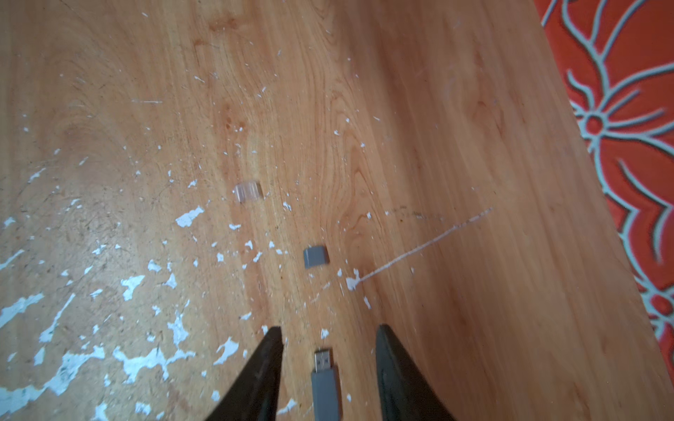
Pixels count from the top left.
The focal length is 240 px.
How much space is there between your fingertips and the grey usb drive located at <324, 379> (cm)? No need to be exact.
The Euclidean distance from the gripper fingertips to the grey usb drive located at <324, 379> is 12 cm.
